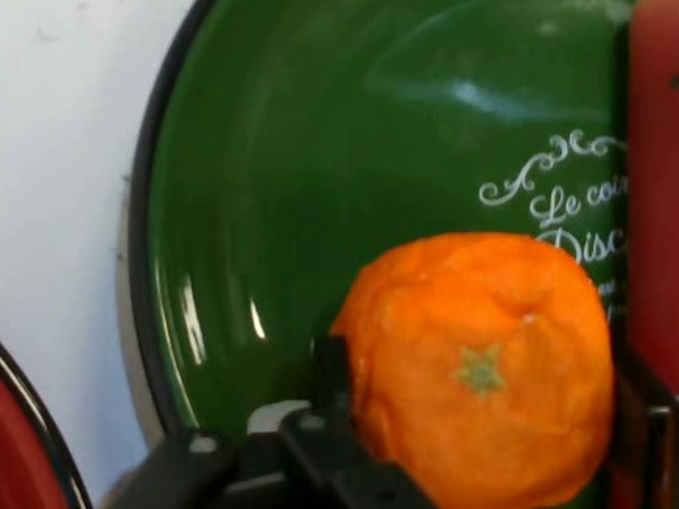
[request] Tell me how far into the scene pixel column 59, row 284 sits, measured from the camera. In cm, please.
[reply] approx. 23.2 cm
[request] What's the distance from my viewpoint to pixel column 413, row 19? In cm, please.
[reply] approx. 25.0 cm
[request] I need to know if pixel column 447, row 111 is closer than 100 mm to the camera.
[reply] no
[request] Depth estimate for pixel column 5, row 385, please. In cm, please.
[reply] approx. 19.2 cm
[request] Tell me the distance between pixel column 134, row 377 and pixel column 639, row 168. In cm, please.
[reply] approx. 13.4 cm
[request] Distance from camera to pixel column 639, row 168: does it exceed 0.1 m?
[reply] yes
